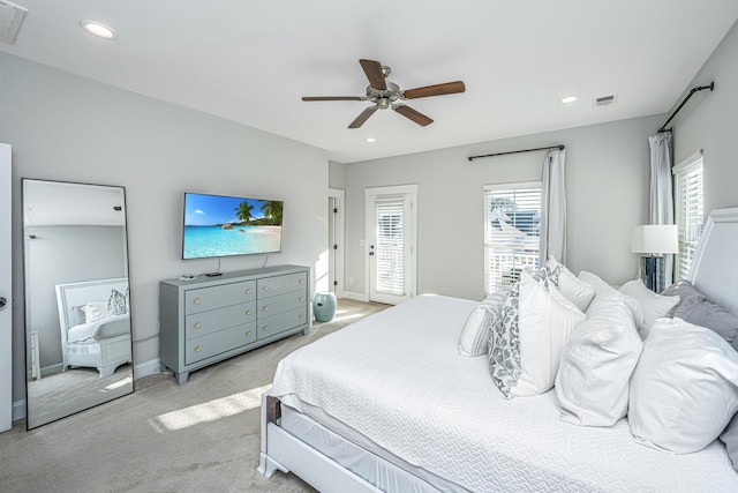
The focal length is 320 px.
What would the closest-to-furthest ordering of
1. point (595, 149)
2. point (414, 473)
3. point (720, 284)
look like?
point (414, 473) < point (720, 284) < point (595, 149)

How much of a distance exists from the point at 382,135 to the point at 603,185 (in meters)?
2.67

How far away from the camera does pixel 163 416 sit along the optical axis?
230 centimetres

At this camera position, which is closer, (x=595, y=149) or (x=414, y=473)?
(x=414, y=473)

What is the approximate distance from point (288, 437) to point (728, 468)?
1.67 m

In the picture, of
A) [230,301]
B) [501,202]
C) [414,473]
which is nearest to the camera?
[414,473]

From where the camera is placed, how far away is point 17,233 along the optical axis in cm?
222

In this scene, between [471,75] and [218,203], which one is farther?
[218,203]

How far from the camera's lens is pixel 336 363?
1.60 metres

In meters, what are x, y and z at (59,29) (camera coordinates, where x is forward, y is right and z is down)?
(1.93, -1.90, -1.33)

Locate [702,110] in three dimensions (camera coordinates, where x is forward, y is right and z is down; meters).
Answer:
(2.31, 2.45, -1.00)

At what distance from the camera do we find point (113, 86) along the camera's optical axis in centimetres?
266

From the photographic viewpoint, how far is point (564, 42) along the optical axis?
6.73ft

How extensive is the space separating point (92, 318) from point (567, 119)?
4.91m

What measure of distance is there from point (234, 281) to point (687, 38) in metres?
3.89

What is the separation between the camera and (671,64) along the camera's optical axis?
2336mm

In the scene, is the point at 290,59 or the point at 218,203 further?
the point at 218,203

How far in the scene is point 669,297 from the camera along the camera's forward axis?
1692 mm

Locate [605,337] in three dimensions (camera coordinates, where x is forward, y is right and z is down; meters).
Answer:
(1.11, 0.83, 0.32)

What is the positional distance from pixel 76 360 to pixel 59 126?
179cm

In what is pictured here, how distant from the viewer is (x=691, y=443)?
96cm

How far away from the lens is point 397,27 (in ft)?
6.22

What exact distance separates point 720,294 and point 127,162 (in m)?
4.23
